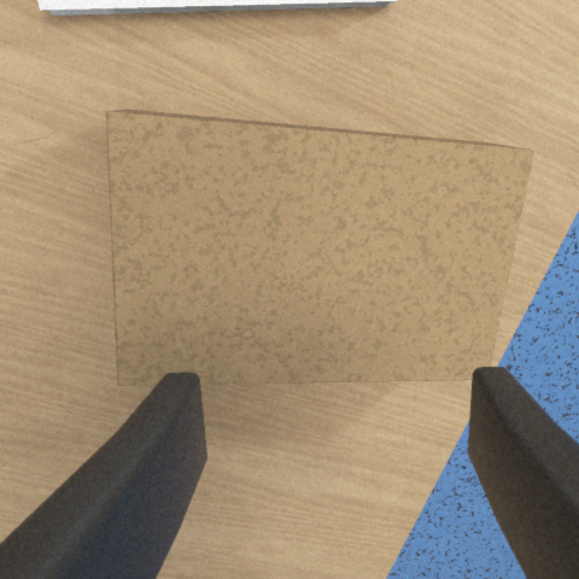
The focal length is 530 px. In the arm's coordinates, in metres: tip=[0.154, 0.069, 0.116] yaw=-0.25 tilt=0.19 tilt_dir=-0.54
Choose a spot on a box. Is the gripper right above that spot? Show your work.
Box: at (305, 250)
Where the gripper would land: (283, 266)
Error right in the picture ≈ 0.009 m
Error up in the picture ≈ 0.006 m
Picture right, in the arm's axes = (cos(yaw), sin(yaw)) = (cos(-0.25), sin(-0.25)) = (0.969, -0.247)
Picture up, in the arm's axes = (-sin(yaw), cos(yaw)) = (0.247, 0.969)
Move = error right × picture right + error up × picture up = 0.009 × (0.969, -0.247) + 0.006 × (0.247, 0.969) = (0.010, 0.004) m
Target = tip + move = (0.154, 0.069) + (0.010, 0.004) = (0.164, 0.073) m
Length of the move = √(0.010² + 0.004²) = 0.011 m
Lined up (within 0.02 m)? 0.011 < 0.02, so yes
